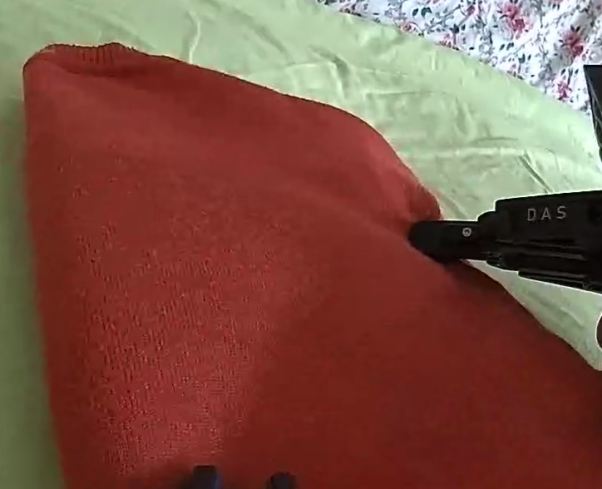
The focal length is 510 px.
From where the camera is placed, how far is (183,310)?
14.3 cm

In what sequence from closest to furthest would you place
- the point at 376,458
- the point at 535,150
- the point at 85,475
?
the point at 85,475 < the point at 376,458 < the point at 535,150

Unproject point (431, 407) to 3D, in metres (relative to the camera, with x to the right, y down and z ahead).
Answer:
(0.044, 0.052, 0.158)

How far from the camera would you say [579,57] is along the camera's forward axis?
2.495 ft

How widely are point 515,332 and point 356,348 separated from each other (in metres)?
0.090

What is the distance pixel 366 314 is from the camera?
173mm

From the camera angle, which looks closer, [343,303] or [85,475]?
[85,475]

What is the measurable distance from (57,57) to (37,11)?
16.5 cm

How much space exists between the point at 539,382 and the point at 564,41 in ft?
2.524

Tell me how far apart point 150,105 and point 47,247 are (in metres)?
0.118

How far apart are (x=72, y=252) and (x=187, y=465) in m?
0.074

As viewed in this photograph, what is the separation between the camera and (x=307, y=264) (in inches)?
7.06

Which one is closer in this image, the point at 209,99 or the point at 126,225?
the point at 126,225

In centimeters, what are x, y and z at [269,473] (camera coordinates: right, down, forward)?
(-0.7, 5.7, 11.9)

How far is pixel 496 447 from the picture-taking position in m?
0.160

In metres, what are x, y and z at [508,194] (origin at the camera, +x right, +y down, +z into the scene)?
(0.195, -0.054, 0.454)

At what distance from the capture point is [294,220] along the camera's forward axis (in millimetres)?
194

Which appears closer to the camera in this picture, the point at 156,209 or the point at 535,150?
the point at 156,209

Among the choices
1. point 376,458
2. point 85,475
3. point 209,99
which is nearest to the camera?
point 85,475

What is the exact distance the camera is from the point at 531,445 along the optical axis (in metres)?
0.168

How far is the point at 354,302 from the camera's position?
0.175 meters

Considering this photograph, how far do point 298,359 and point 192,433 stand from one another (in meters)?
0.043

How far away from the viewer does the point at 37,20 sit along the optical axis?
346mm
